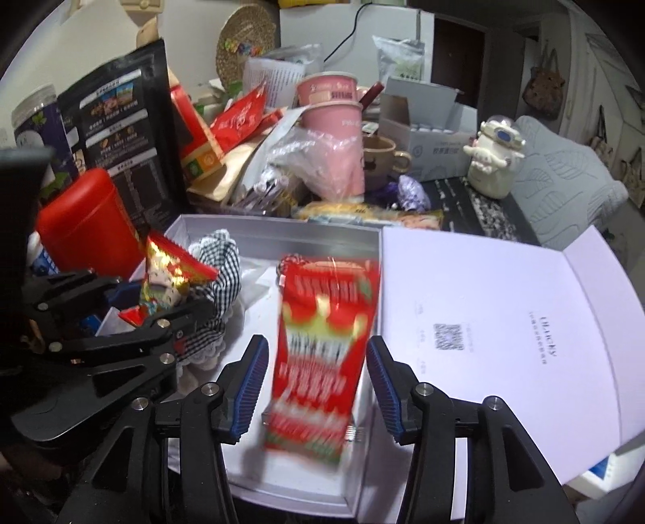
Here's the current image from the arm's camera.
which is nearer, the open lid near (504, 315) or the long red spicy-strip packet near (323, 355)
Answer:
The long red spicy-strip packet.
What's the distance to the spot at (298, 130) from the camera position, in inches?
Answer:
~9.2in.
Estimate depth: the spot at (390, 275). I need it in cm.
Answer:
~17.8cm.
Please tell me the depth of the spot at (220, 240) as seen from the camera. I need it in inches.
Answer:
~7.6in.
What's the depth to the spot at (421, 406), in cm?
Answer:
~6.9cm.
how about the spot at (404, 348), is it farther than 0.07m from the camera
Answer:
Yes.
